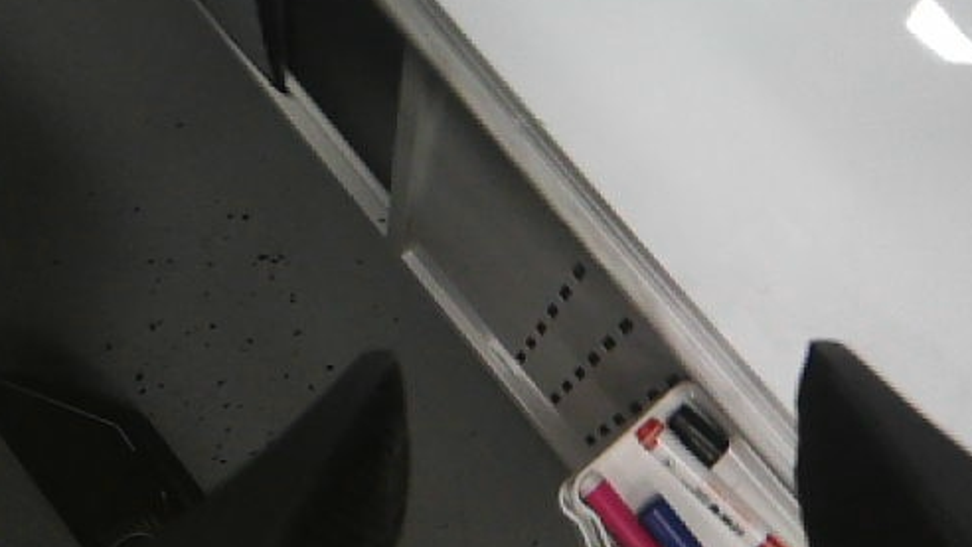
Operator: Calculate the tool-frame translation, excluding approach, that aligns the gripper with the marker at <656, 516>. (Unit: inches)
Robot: right: 0.9 inches, then down: 10.2 inches
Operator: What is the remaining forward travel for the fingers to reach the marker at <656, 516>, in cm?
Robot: 28.0 centimetres
